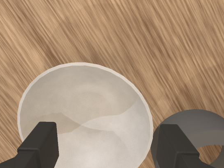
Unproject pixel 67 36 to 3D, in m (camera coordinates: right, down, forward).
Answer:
(-0.054, -0.058, 0.187)

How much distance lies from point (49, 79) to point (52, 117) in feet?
0.201

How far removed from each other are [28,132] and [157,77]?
16.7cm

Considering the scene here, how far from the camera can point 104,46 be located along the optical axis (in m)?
0.188

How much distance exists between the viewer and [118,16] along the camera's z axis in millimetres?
178

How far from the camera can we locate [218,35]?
0.587 feet

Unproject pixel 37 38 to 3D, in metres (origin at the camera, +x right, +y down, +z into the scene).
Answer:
(-0.092, -0.055, 0.190)

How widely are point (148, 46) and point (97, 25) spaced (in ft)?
0.209

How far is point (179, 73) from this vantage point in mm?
192

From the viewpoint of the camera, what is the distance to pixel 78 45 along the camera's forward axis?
189 millimetres

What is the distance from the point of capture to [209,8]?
17.2cm

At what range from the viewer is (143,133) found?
0.178 meters

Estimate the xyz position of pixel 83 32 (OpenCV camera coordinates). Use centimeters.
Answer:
(-3.4, -6.1, 18.5)

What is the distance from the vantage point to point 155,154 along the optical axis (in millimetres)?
193

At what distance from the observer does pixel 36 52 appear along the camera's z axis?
0.636ft

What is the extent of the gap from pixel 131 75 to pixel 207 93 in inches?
3.73

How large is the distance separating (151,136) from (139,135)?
22mm

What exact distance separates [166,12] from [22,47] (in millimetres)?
177
